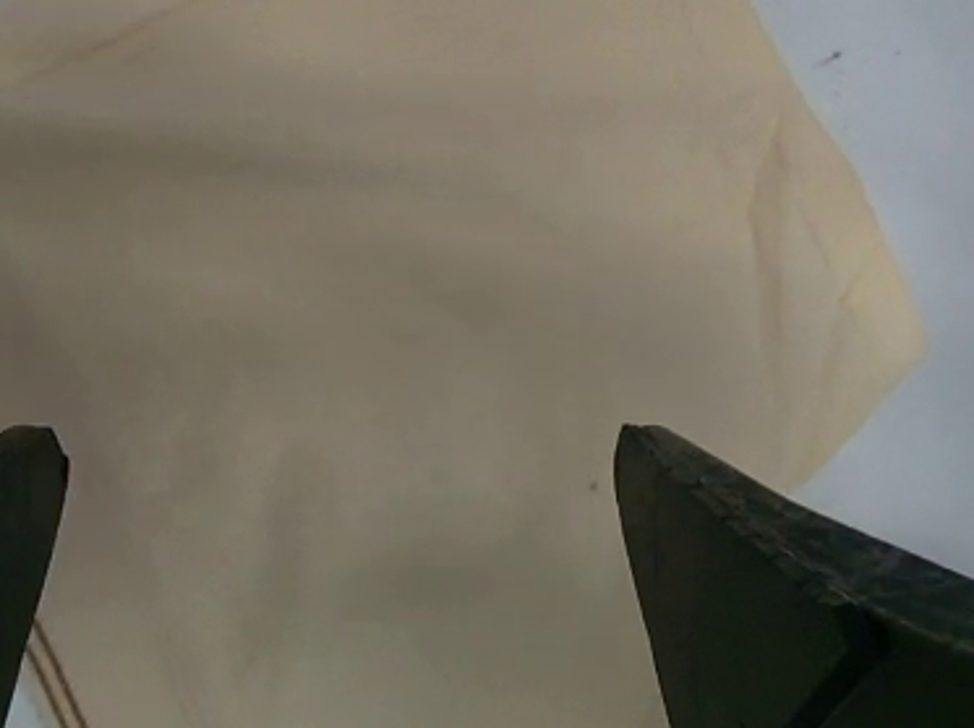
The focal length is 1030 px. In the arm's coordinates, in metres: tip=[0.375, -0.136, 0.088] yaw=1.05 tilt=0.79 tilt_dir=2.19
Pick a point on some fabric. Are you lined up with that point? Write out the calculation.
Fabric: at (406, 168)
Where the gripper would land if lowered vertically: (212, 352)
Error right in the picture ≈ 0.044 m
Error up in the picture ≈ 0.037 m
Picture right, in the arm's axes = (cos(yaw), sin(yaw)) = (cos(1.05), sin(1.05)) = (0.498, 0.867)
Picture up, in the arm's axes = (-sin(yaw), cos(yaw)) = (-0.867, 0.498)
Move = error right × picture right + error up × picture up = 0.044 × (0.498, 0.867) + 0.037 × (-0.867, 0.498) = (-0.010, 0.057) m
Goal = tip + move = (0.375, -0.136) + (-0.010, 0.057) = (0.365, -0.079) m
Length of the move = √((-0.010)² + 0.057²) = 0.058 m
Lined up (within 0.02 m)? 0.058 ≥ 0.02, so no
